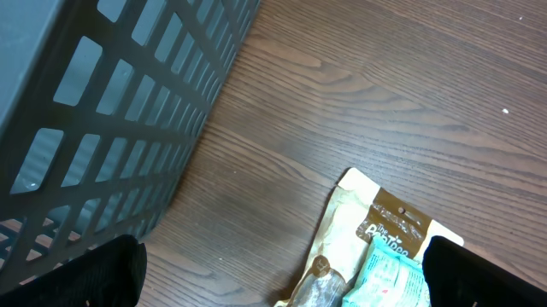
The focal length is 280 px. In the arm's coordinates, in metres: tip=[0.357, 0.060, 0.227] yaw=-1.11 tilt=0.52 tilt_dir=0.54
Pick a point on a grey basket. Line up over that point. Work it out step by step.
Grey basket: at (105, 111)
Where the gripper would land: (282, 194)
Offset right in the image ≈ -0.086 m
Offset up in the image ≈ 0.057 m
Image right, in the arm's axes = (cos(yaw), sin(yaw)) = (cos(-1.11), sin(-1.11)) = (0.445, -0.896)
Image up, in the arm's axes = (-sin(yaw), cos(yaw)) = (0.896, 0.445)
Move = offset right × image right + offset up × image up = -0.086 × (0.445, -0.896) + 0.057 × (0.896, 0.445) = (0.013, 0.102) m
Goal = tip + move = (0.357, 0.060) + (0.013, 0.102) = (0.370, 0.162) m
Length of the move = √(0.013² + 0.102²) = 0.103 m
Lined up to begin with (within 0.02 m)? 0.103 ≥ 0.02, so no
